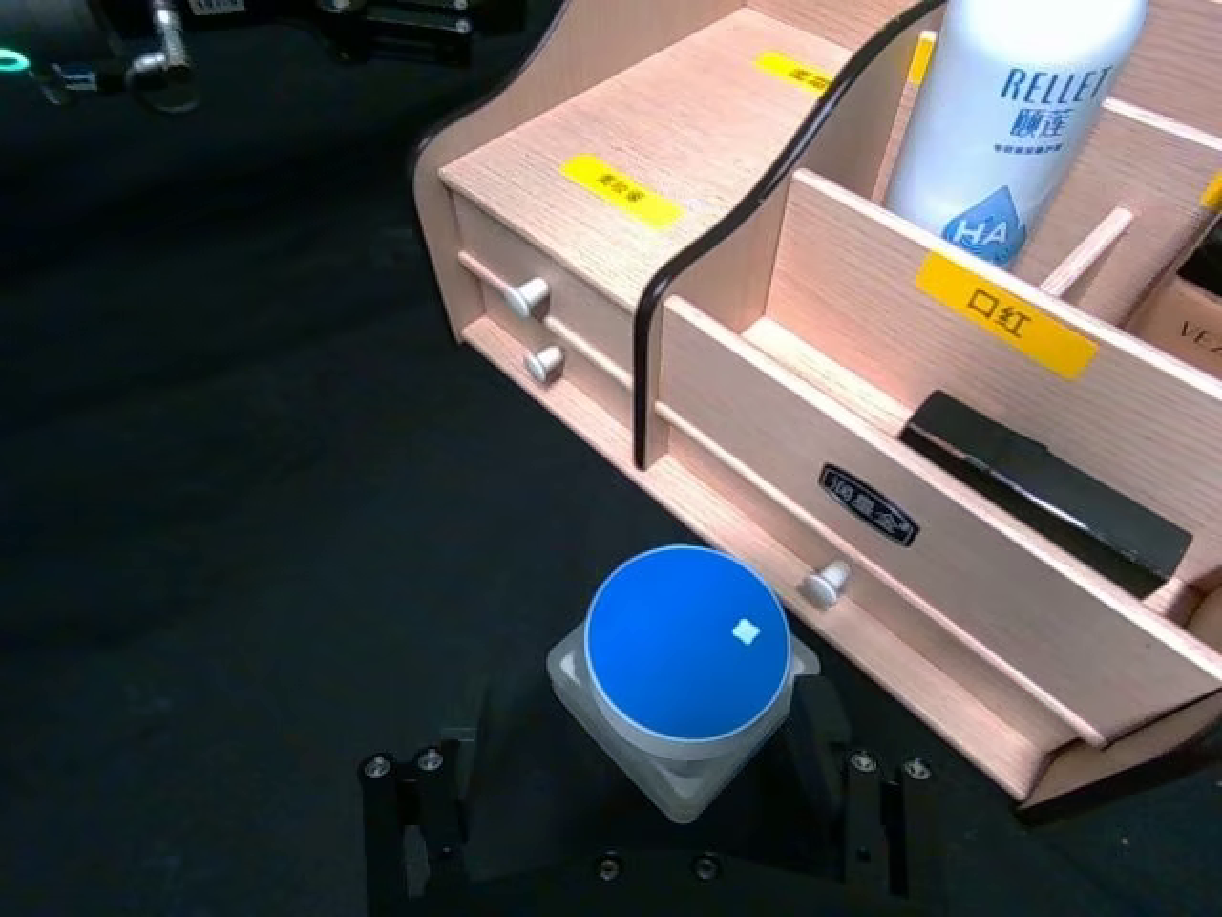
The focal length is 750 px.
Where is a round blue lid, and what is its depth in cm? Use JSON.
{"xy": [684, 629], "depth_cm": 19.8}
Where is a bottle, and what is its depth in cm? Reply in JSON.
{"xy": [1024, 71], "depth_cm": 17.4}
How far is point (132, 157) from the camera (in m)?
0.43
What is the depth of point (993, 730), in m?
0.23
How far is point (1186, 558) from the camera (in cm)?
20.5
